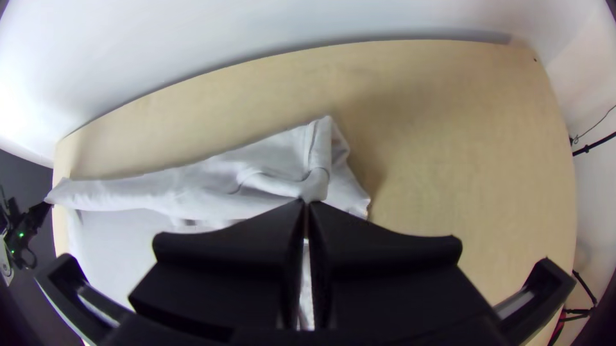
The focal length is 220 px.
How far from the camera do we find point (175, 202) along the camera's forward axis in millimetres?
184

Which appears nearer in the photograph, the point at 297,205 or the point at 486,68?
the point at 297,205

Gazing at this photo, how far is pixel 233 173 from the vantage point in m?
0.181

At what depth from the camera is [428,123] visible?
182mm

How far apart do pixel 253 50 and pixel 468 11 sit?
0.986 feet

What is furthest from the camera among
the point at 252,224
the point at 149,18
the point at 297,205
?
the point at 149,18

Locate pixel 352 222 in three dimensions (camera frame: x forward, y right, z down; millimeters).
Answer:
(68, 15, 25)

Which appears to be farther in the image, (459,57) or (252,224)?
(459,57)

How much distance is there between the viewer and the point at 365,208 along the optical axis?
0.558 ft

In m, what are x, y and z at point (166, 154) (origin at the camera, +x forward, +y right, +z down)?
(0.225, -0.167, 0.010)

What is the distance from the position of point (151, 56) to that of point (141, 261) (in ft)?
0.893

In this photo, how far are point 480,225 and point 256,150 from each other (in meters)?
0.218

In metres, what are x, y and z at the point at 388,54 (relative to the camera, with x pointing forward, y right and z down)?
(0.207, 0.086, -0.096)

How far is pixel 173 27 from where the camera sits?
0.196 meters

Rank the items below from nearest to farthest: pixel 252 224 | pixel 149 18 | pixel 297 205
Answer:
pixel 252 224, pixel 297 205, pixel 149 18

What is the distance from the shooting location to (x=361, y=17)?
0.739 ft

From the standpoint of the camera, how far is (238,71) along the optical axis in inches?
9.24

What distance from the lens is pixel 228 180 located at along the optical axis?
0.181 m

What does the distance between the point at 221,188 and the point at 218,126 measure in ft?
0.237

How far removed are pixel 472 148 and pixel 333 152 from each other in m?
0.136

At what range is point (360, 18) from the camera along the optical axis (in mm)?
227

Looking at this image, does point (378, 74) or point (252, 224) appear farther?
point (378, 74)

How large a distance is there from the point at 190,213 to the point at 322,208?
0.514 feet
